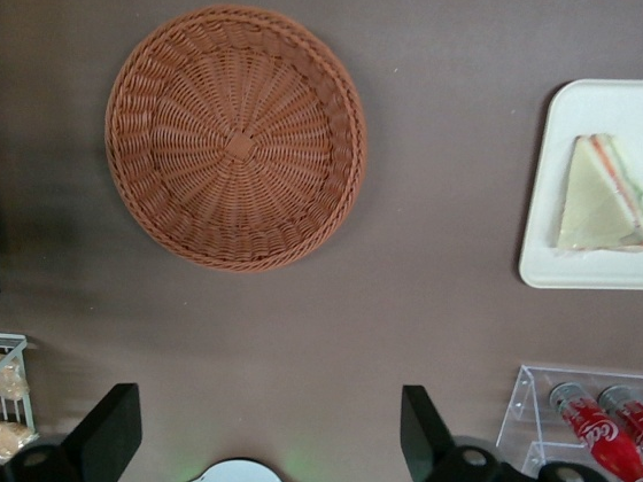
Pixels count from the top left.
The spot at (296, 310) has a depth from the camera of 62.4 cm.
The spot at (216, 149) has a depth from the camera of 53.3 cm.
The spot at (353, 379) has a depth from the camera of 66.3 cm.
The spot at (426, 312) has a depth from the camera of 62.9 cm.
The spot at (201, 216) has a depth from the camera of 56.3 cm.
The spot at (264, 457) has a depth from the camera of 71.1 cm.
